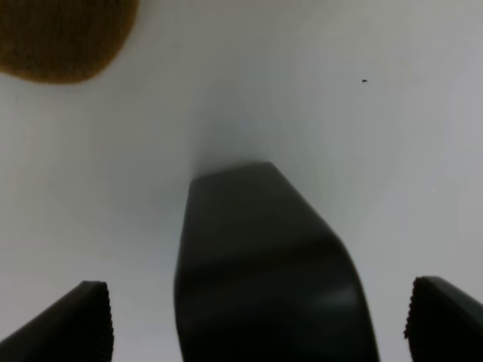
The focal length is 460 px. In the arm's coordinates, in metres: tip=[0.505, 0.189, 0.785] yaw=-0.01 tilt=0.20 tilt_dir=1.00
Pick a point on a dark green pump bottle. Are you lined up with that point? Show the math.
Dark green pump bottle: at (264, 241)
Where the gripper would land: (238, 228)
Offset right in the image ≈ -0.002 m
Offset up in the image ≈ 0.025 m (measured parallel to the ground, though from here the point appears below the landing spot)
Image right, in the arm's axes = (cos(yaw), sin(yaw)) = (cos(-0.01), sin(-0.01)) = (1.000, -0.010)
Image up, in the arm's axes = (-sin(yaw), cos(yaw)) = (0.010, 1.000)
Move = offset right · image right + offset up · image up = -0.002 · (1.000, -0.010) + 0.025 · (0.010, 1.000) = (-0.002, 0.025) m
New position = tip + move = (0.505, 0.189) + (-0.002, 0.025) = (0.503, 0.214) m
Distance to move = √((-0.002)² + 0.025²) = 0.025 m
Lined up (within 0.02 m)? 0.025 ≥ 0.02, so no
